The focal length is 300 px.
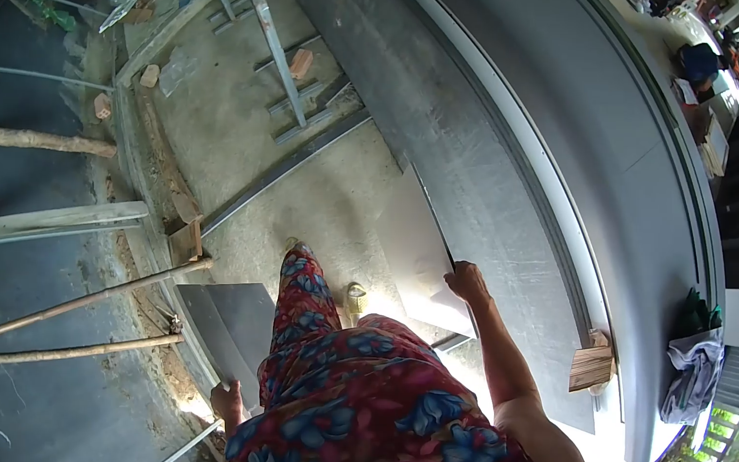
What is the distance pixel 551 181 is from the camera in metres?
0.679

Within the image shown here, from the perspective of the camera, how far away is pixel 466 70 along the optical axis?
721 millimetres

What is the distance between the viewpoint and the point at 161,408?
987 mm

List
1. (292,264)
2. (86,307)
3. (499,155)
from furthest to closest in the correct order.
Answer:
(86,307), (499,155), (292,264)

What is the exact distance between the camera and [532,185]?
0.717 metres

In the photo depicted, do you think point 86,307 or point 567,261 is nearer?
point 567,261

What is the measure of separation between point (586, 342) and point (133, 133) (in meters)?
2.103

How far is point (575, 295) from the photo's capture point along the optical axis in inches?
27.48

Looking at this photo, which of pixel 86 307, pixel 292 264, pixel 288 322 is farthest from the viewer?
pixel 86 307

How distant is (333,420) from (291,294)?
0.400 metres

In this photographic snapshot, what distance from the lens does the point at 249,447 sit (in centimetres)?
20.7

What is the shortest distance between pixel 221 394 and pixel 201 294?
0.268 meters

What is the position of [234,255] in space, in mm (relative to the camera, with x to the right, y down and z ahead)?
(-592, 108, 1227)

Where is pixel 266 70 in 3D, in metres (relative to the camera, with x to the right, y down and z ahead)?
(-0.484, -0.773, 1.233)

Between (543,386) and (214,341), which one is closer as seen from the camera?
(214,341)

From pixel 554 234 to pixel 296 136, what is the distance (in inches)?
42.45

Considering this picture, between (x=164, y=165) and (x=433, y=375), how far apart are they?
4.643ft

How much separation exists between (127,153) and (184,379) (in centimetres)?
117.4

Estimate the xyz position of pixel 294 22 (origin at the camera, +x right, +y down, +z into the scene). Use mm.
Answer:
(-369, -1063, 1225)

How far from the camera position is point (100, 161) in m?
1.190

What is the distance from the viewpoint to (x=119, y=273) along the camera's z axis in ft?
3.839

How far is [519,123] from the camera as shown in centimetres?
68.4

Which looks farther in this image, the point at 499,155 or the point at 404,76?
the point at 404,76
